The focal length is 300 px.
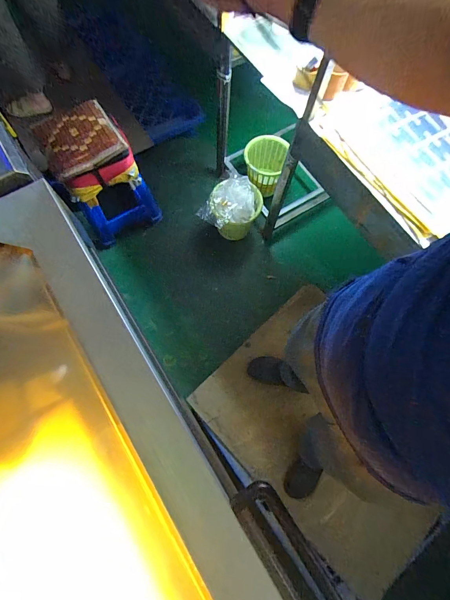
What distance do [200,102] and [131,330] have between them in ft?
4.793

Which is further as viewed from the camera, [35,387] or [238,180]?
[238,180]

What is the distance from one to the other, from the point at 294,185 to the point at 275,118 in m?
0.353

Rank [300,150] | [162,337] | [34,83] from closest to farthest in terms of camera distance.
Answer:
[300,150]
[162,337]
[34,83]

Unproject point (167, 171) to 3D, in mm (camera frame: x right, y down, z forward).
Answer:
(-354, -788, 1829)

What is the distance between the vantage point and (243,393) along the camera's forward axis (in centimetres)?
128.3

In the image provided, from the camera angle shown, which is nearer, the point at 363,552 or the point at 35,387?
the point at 35,387

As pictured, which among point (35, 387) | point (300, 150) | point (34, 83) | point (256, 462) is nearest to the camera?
point (35, 387)

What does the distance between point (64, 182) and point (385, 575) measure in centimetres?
188.5

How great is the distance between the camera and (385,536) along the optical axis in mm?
1110

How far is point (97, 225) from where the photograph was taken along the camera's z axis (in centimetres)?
143.5

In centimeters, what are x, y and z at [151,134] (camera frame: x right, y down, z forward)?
(-42.2, -95.7, 171.6)

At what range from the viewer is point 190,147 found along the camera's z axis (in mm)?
1697

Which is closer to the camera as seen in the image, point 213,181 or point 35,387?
point 35,387

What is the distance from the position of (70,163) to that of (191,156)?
76.9 centimetres

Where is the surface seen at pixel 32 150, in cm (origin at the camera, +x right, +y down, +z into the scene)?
(-74.9, -58.1, 115.8)

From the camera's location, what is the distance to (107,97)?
162.6 centimetres

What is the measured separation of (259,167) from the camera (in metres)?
1.663

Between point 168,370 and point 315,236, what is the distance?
1.062 m

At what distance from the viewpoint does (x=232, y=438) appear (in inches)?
47.43

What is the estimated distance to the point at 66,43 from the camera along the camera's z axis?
154.3 centimetres

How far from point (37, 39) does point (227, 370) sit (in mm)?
1862

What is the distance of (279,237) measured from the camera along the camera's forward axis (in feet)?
5.415
